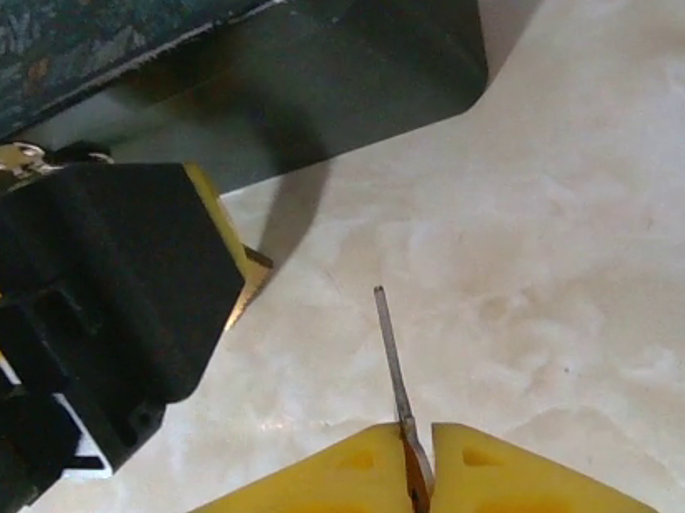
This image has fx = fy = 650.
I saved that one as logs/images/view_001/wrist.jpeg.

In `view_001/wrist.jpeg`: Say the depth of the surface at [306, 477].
3 inches
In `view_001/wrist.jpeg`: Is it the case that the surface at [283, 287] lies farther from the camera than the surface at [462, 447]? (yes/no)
yes
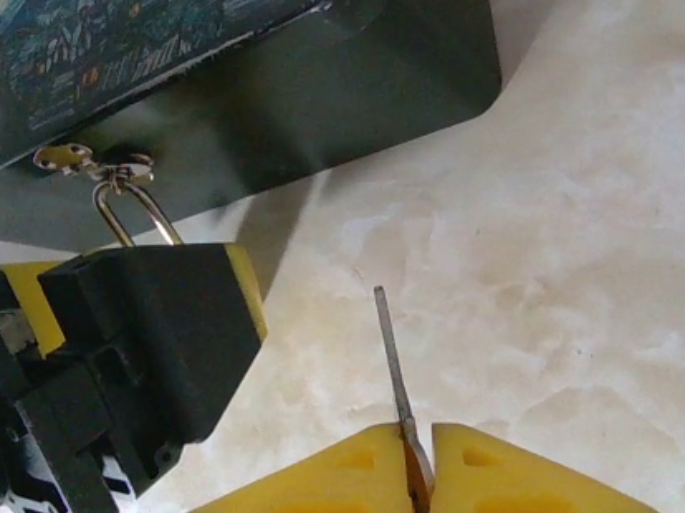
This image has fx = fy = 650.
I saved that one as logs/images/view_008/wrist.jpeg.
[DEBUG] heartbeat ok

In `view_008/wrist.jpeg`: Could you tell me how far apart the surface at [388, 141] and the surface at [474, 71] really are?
2 inches
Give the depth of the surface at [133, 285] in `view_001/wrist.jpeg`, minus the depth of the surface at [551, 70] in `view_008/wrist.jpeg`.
-2 inches
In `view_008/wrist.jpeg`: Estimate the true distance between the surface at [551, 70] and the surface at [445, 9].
2 inches
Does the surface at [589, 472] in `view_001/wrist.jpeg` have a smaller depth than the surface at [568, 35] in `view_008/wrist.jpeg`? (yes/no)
yes
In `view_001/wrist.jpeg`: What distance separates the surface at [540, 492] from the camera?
3 inches
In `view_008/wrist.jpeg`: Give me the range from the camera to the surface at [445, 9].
7 inches
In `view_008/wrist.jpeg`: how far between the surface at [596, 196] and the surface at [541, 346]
2 inches
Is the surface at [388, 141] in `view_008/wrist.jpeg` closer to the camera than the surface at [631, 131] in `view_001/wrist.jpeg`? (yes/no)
no
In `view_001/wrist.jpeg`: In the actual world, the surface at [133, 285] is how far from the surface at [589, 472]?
5 inches
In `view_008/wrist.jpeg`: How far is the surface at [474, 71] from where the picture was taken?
7 inches
